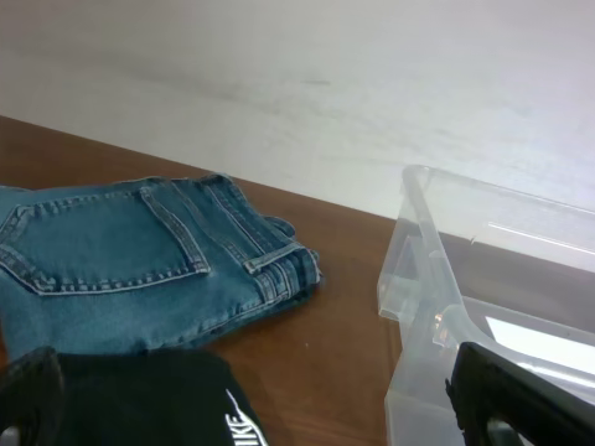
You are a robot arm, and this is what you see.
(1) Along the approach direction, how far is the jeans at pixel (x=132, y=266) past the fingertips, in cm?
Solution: approx. 19.5 cm
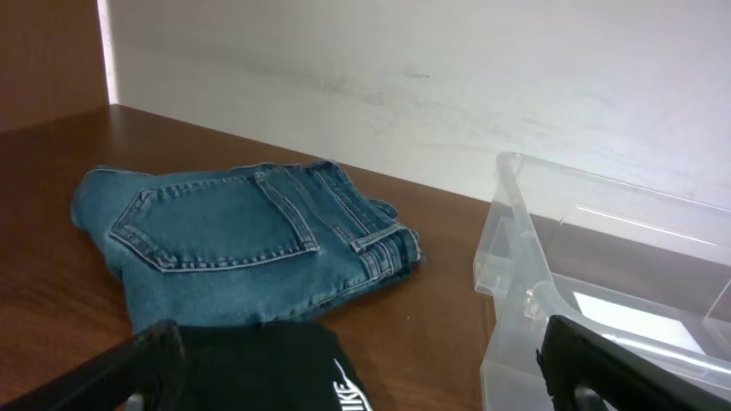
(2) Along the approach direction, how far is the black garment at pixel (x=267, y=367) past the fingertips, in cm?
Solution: approx. 10.1 cm
